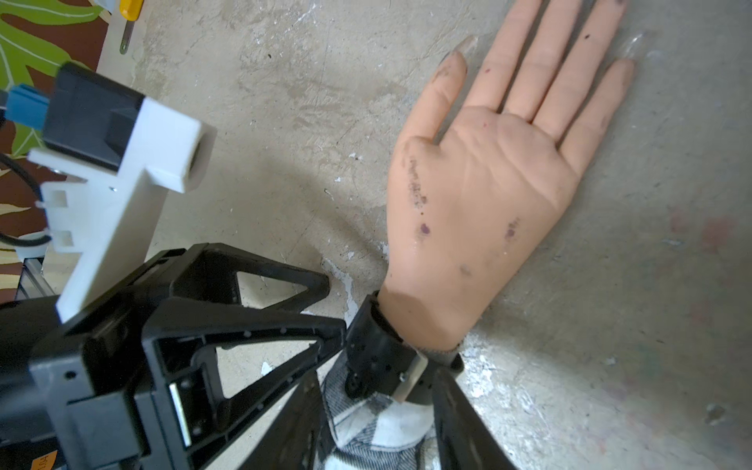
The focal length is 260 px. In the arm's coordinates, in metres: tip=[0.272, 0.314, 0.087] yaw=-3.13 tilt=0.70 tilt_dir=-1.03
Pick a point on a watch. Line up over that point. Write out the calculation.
Watch: at (387, 367)
Where the gripper would land: (398, 362)
Offset right in the image ≈ -0.005 m
Offset up in the image ≈ -0.003 m
Image right, in the arm's axes = (cos(yaw), sin(yaw)) = (cos(-3.13), sin(-3.13)) = (-1.000, -0.012)
Image up, in the arm's axes = (-sin(yaw), cos(yaw)) = (0.012, -1.000)
Move = offset right × image right + offset up × image up = -0.005 × (-1.000, -0.012) + (-0.003) × (0.012, -1.000) = (0.005, 0.003) m
Target = tip + move = (0.272, 0.314) + (0.005, 0.003) = (0.277, 0.317) m
Length of the move = √(0.005² + 0.003²) = 0.006 m
Lined up to begin with (within 0.02 m)? 0.006 < 0.02, so yes
